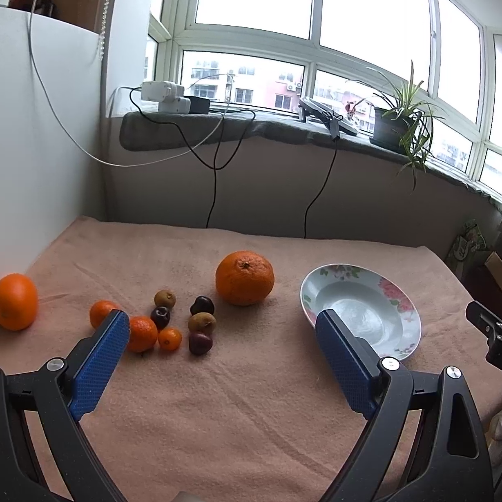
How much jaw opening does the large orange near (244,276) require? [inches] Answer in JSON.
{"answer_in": 2.8}
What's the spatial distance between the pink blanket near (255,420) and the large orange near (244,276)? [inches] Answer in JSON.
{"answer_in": 6.2}
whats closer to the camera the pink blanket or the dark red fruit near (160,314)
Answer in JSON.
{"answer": "pink blanket"}
